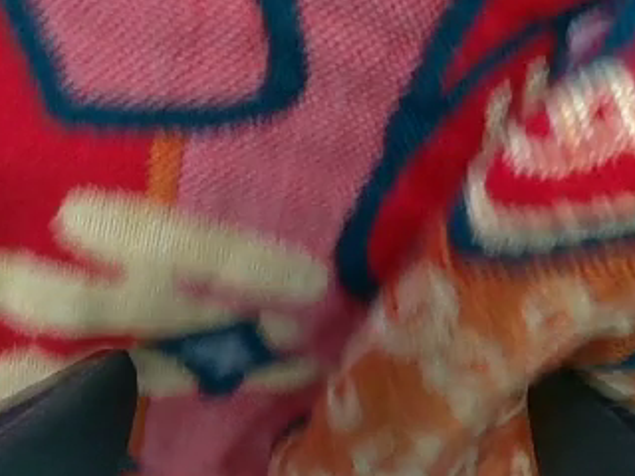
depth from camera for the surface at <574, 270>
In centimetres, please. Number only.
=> 10.4
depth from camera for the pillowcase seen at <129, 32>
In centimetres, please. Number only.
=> 12.0
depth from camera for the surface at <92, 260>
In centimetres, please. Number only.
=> 13.8
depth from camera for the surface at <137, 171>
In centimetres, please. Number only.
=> 13.0
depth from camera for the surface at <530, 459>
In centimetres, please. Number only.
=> 14.3
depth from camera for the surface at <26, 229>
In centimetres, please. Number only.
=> 13.6
